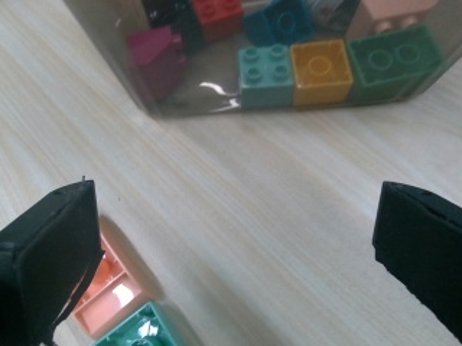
**Question:** Tap the teal brick @ column 266, row 65 on its right side, camera view. Does the teal brick @ column 266, row 65 end up farther or closer, relative to the green block @ column 394, row 56?
A) farther B) closer
**Answer:** A

**Question:** Working right-to-left across the frame, which of the teal brick @ column 266, row 65 and the green block @ column 394, row 56 gets handled last, the teal brick @ column 266, row 65 or the green block @ column 394, row 56?
A) the green block B) the teal brick
**Answer:** B

